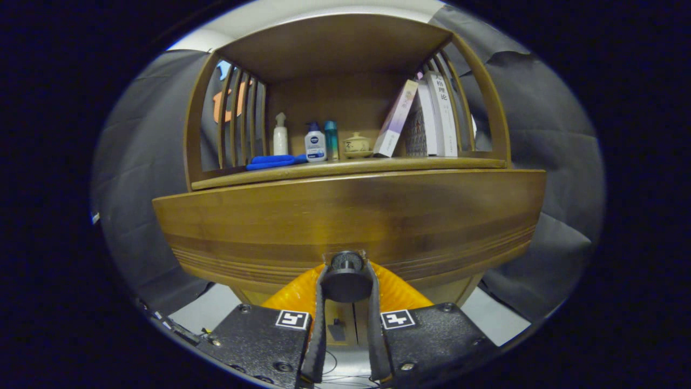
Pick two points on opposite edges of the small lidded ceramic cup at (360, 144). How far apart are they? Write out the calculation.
Actual size ≈ 7.1 cm
Opposite edges: (343, 146), (370, 144)
Size in pixels = √((370 − 343)² + (146 − 144)²) = 27 px
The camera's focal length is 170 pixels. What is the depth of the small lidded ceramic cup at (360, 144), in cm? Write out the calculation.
Depth = focal length × actual size / size in pixels = 170 × 7.1 / 27 = 44.7 cm
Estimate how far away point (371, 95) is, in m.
0.46
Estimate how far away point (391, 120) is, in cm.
32.0
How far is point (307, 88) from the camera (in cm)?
44.7
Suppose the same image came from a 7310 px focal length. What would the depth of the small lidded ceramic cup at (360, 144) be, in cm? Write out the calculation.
Depth = focal length × actual size / size in pixels = 7310 × 7.1 / 27 = 1922.3 cm
